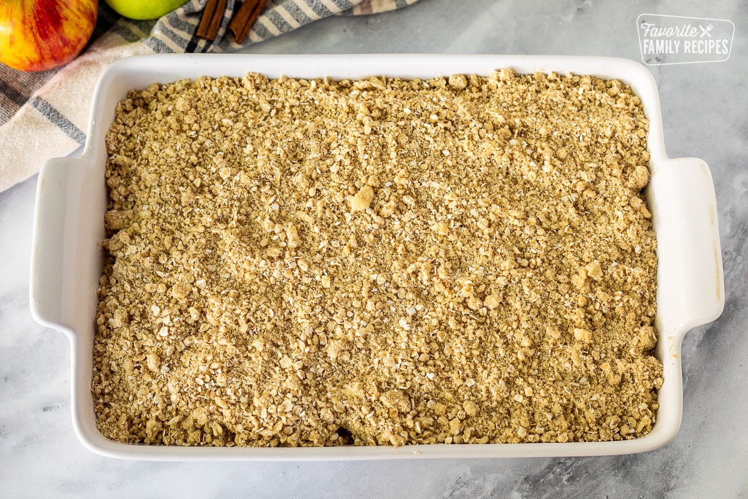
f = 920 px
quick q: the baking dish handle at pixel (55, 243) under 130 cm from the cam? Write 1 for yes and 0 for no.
1
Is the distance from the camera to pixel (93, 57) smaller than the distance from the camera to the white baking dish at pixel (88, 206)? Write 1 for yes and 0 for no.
0
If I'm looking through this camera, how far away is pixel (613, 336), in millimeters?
I'd say 556 mm.
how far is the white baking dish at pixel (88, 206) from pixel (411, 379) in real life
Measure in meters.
Around 0.220 m.
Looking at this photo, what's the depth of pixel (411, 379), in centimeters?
Estimated at 54.3 cm.
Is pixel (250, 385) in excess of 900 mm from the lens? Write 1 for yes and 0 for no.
0
